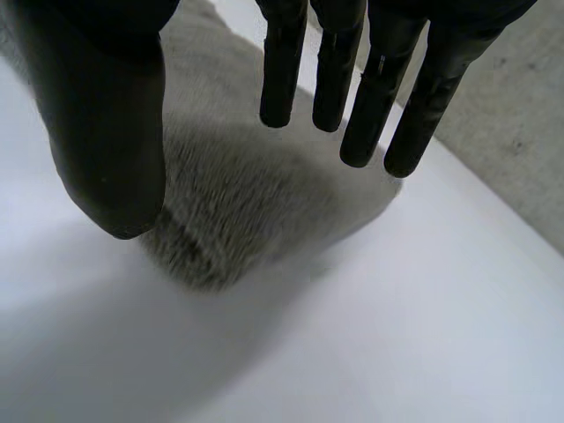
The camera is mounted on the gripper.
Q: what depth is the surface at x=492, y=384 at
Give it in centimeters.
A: 21.3 centimeters
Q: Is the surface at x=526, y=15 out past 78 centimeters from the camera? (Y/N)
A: N
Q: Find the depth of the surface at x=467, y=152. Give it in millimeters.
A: 598 millimeters
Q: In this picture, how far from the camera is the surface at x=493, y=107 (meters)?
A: 0.562 meters
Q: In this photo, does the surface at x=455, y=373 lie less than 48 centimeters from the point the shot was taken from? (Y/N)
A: Y
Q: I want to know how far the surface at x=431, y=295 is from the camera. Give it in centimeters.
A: 24.4 centimeters
